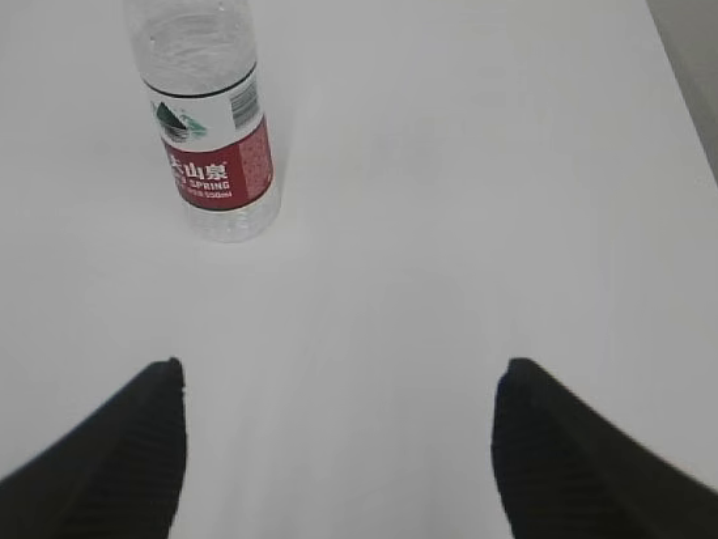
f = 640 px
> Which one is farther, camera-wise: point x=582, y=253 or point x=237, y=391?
point x=582, y=253
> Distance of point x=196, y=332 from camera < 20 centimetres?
no
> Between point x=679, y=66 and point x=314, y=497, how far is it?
58.6 centimetres
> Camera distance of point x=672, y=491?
7.7 centimetres
